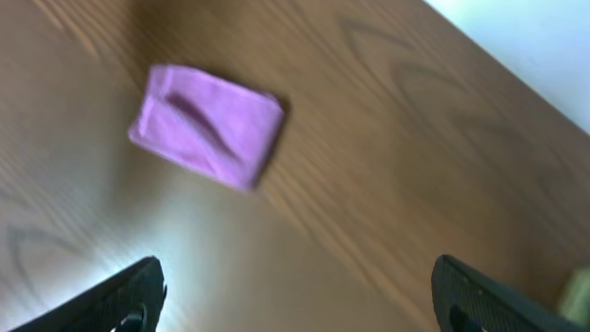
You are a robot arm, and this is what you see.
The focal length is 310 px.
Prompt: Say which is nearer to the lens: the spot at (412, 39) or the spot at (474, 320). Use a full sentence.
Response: In this photo, of the spot at (412, 39) and the spot at (474, 320), the one closer to the camera is the spot at (474, 320).

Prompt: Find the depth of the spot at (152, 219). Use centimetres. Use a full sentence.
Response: The camera is separated from the spot at (152, 219) by 36.8cm.

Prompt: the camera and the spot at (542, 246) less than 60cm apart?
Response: yes

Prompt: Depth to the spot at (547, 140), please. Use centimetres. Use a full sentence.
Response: From the viewpoint of this photo, the spot at (547, 140) is 42.2cm away.

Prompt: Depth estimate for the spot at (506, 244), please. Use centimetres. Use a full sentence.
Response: The range from the camera to the spot at (506, 244) is 39.9cm.

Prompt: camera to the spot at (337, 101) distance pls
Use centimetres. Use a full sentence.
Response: Seen from the camera, the spot at (337, 101) lies at a depth of 40.3cm.

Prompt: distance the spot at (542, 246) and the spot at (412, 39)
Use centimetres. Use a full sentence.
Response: The 3D distance between the spot at (542, 246) and the spot at (412, 39) comes to 32.5cm.

